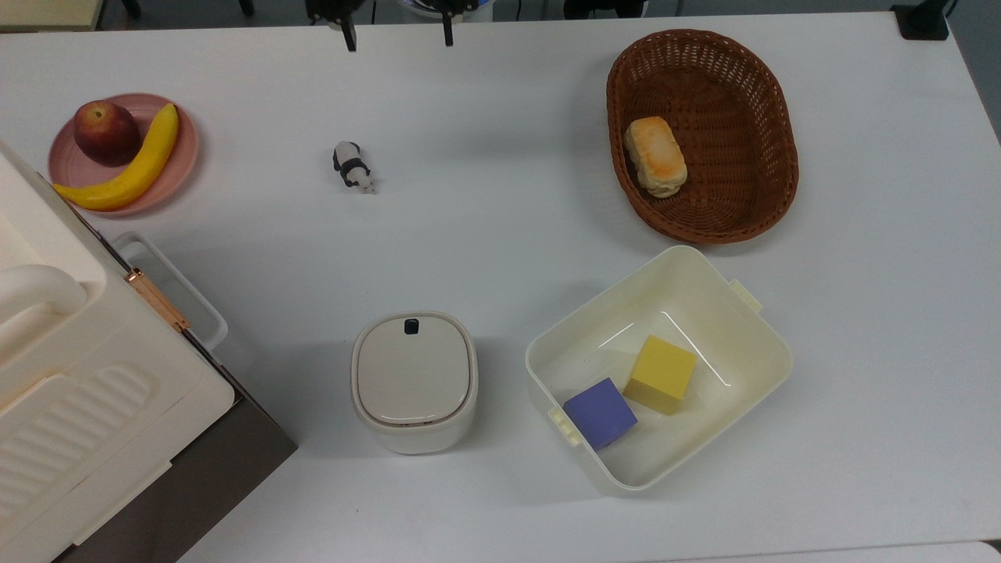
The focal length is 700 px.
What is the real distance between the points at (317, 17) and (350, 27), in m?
0.04
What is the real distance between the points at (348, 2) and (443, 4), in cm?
8.2
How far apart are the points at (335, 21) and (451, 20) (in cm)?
10.5
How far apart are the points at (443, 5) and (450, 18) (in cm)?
1.6
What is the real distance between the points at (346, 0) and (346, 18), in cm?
2.4
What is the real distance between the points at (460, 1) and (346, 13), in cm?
10.2
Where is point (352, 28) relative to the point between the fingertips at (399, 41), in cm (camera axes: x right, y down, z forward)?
-4.3, -0.8, -1.3
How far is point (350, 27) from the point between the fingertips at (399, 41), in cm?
4.7
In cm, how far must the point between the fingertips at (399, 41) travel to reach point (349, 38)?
4.8
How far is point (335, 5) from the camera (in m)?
0.63
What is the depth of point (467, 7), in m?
0.62
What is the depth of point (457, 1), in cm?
62.4
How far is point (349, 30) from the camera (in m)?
0.65
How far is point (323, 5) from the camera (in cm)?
62.3
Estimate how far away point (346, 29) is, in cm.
64.2
